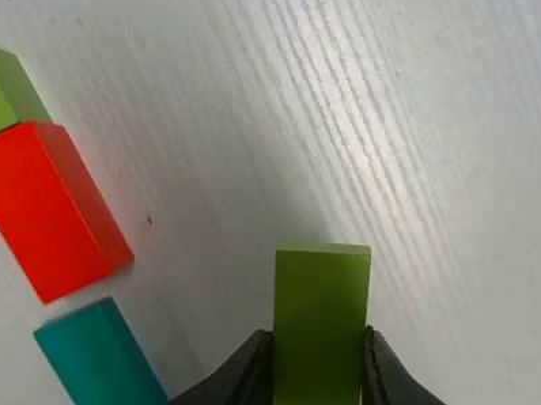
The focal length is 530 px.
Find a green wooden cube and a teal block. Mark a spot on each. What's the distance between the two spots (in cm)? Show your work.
Green wooden cube: pixel (321, 279), depth ≈ 13.9 cm
Teal block: pixel (89, 344), depth ≈ 17.9 cm
Offset in the image plane ≈ 8.3 cm
Depth offset = 17.9 - 13.9 = 4.0 cm
Straight-line distance = √(offset in the image plane² + depth offset²) = √(8.3² + 4.0²) = 9.2 cm
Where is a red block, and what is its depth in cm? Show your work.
Position in the image: (29, 174)
Edge pixels: (4, 130), (87, 285)
Size in pixels = √((87 - 4)² + (285 - 130)²) = 176 px
Real size ≈ 4.9 cm
Distance = focal length · real size / size in pixels = 530 · 4.9 / 176 = 14.8 cm
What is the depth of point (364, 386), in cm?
12.0
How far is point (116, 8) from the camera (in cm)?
16.8
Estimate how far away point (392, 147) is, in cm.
18.6
